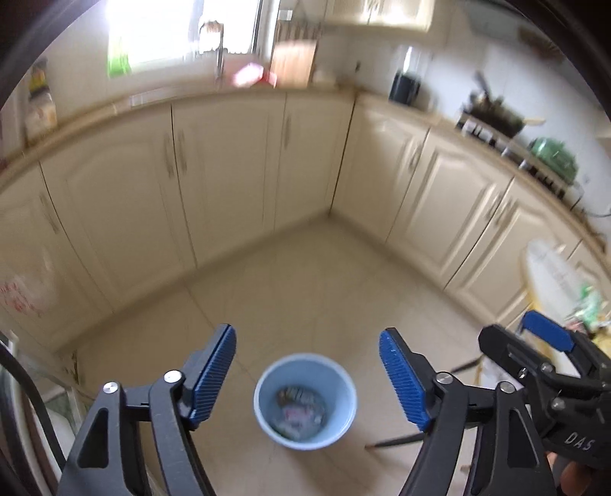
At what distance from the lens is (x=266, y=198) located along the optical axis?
0.96 meters

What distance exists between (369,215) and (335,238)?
22.6 centimetres

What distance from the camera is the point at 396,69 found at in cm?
105.8

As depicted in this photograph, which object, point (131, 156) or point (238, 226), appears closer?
point (131, 156)

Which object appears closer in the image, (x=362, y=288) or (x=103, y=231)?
(x=103, y=231)

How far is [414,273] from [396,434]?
0.81 meters

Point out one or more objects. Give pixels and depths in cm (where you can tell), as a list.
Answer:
- bin (305,400): 66.7 cm
- white table (550,274)
- cream cabinets (228,172): 74.9 cm

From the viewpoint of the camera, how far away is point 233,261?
43.03 inches

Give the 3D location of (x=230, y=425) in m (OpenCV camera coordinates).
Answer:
(-0.241, 0.501, 0.620)

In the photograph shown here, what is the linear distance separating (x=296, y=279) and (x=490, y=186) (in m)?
0.92

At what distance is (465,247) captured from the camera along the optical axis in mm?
883

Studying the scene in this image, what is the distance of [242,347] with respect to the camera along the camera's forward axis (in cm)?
82.5

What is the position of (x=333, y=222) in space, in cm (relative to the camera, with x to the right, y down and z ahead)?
(16.0, -26.3, 140.2)

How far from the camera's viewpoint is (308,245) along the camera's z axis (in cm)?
123.8

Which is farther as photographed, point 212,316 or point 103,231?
point 212,316

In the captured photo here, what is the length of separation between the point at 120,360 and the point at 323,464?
821 mm

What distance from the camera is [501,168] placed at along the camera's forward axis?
61.3 cm

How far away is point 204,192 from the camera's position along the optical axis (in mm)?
732
